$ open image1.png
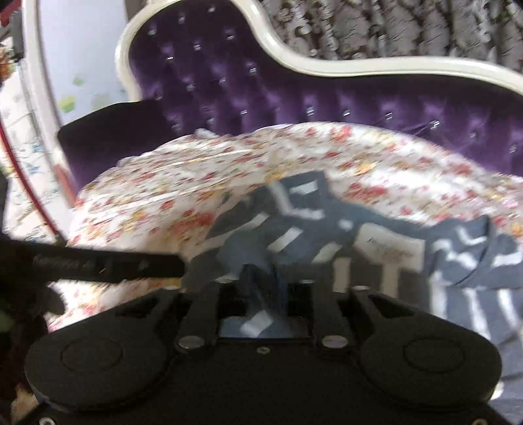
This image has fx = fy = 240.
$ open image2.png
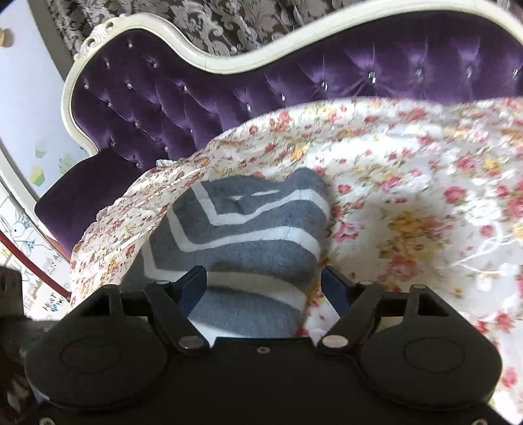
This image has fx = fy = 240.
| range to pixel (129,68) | 53.4 cm. |
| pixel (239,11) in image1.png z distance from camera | 50.3 cm. |
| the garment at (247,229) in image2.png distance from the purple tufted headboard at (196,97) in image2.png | 51.9 cm. |
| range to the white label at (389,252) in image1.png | 20.3 cm. |
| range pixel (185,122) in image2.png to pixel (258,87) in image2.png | 23.9 cm. |
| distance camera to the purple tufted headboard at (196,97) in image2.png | 56.7 cm. |
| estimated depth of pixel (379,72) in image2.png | 33.5 cm. |
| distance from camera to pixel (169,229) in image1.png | 29.1 cm. |
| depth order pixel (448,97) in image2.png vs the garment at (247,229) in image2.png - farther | Pixel (448,97) in image2.png. |
